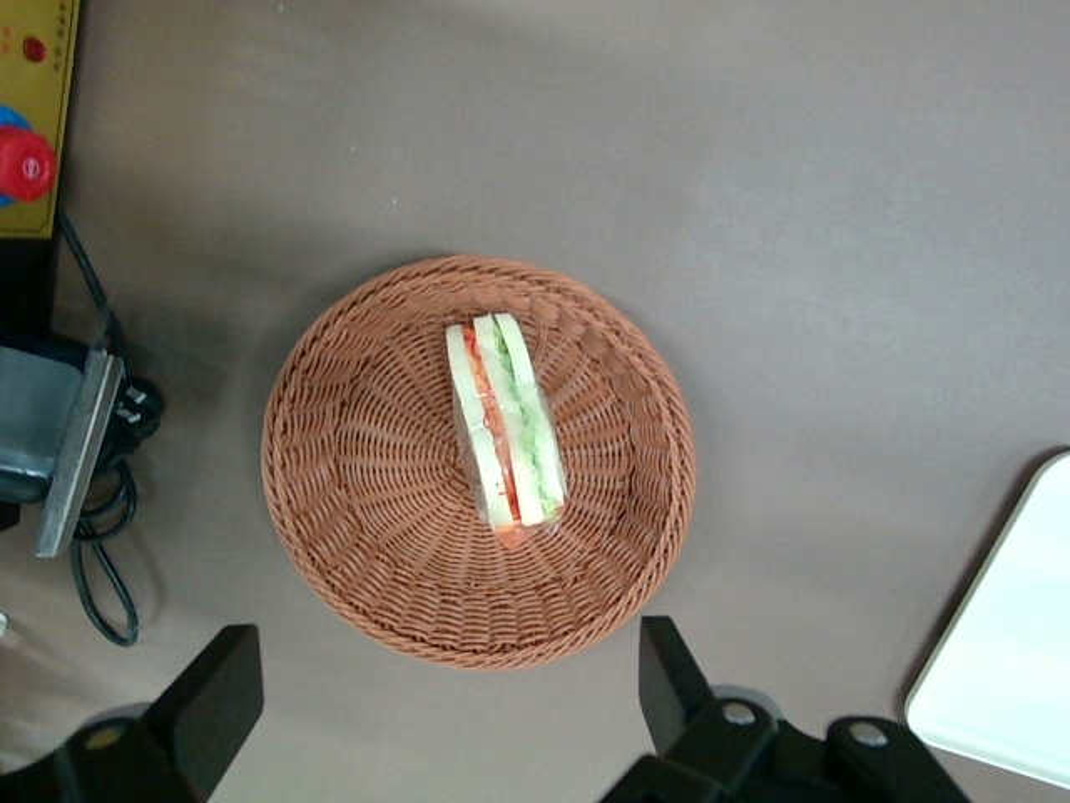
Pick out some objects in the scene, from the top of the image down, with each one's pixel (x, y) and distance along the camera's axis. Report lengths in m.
- wrapped sandwich: [505, 425], 0.384 m
- brown wicker basket: [366, 494], 0.485 m
- white tray: [995, 688], 0.516 m

